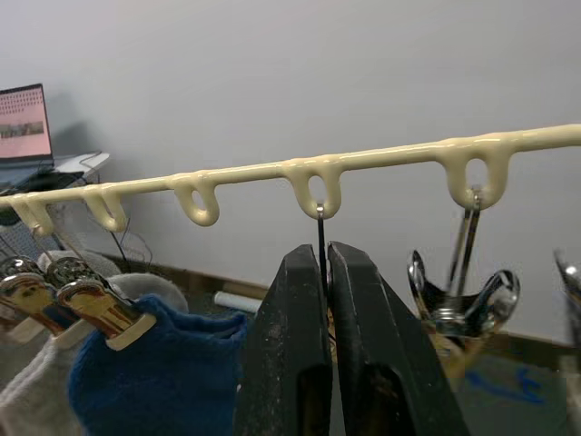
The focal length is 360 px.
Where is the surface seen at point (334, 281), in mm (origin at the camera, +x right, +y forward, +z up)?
(11, 86, -16)

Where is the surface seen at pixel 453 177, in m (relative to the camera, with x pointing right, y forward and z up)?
(0.049, 0.106, 0.011)

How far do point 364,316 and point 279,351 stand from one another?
0.059 ft

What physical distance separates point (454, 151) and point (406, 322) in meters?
0.06

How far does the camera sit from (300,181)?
0.11 metres

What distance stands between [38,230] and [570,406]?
3.692 ft

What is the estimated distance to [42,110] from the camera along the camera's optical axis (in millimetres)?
984

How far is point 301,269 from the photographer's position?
80 mm

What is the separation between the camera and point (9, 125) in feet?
3.38

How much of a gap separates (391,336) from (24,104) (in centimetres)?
126.1

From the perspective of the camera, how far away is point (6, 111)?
1.02 metres

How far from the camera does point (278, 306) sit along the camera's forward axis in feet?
0.23

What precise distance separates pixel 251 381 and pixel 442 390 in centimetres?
3.2

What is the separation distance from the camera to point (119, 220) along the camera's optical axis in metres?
0.15

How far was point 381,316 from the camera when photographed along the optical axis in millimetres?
68

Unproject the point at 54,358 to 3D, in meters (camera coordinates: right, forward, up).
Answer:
(-0.105, 0.156, -0.064)

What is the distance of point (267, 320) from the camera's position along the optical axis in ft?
0.23
